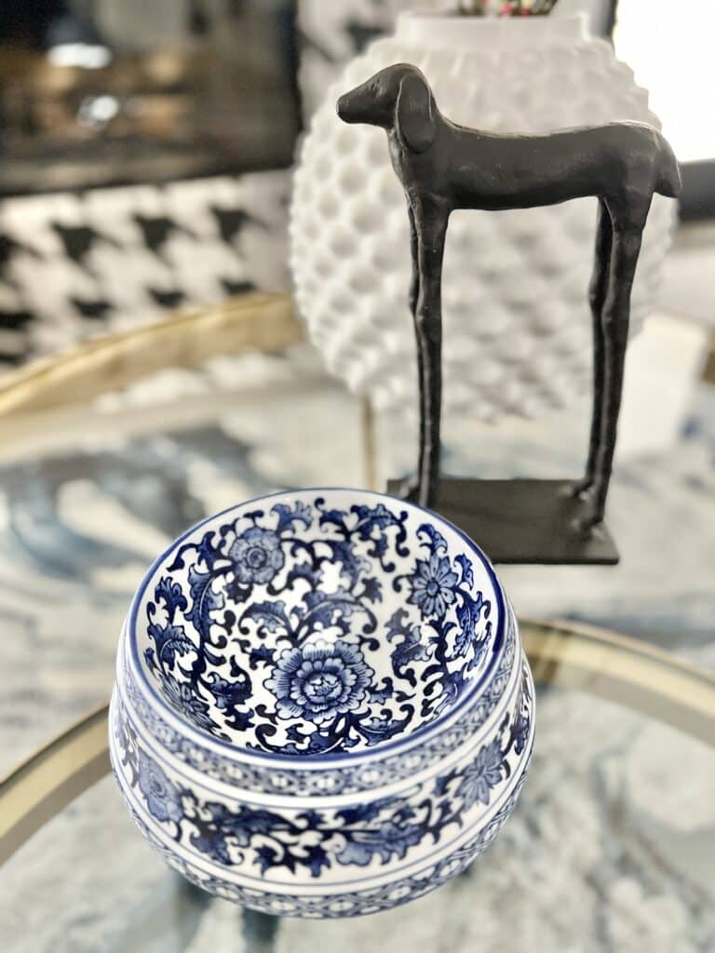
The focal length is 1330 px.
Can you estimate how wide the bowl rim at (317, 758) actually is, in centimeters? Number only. 16.8
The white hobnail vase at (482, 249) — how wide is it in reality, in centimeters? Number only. 24.6
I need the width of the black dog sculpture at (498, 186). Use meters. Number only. 0.146
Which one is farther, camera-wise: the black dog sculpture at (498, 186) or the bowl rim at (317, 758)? black dog sculpture
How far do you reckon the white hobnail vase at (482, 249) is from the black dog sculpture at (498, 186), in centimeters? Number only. 10.7
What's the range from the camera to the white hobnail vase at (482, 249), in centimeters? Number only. 77.8
